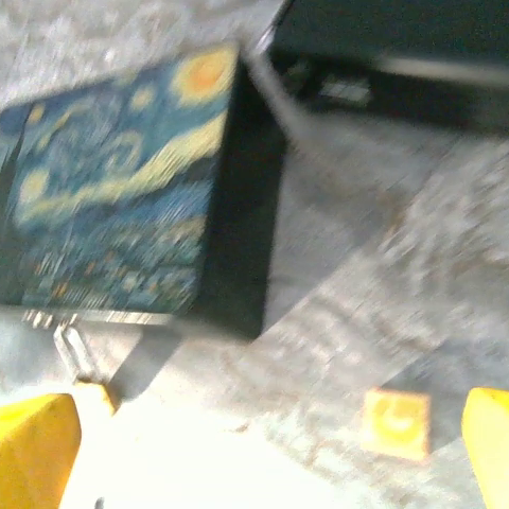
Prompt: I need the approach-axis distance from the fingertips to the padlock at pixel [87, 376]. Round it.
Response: Around 18cm to go.

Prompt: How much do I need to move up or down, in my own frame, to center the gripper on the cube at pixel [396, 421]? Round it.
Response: Looks like 10cm down.

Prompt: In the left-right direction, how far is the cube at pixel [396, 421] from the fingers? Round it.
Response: Around 7cm to the right.

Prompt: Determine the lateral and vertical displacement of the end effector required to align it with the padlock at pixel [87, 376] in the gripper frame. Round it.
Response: Move the gripper 14cm to the left and 15cm down.

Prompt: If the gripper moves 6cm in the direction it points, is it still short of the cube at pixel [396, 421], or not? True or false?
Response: true

